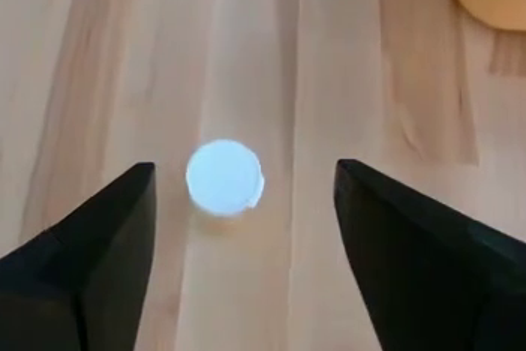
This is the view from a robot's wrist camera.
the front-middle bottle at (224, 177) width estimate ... 27 mm
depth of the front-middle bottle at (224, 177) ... 167 mm
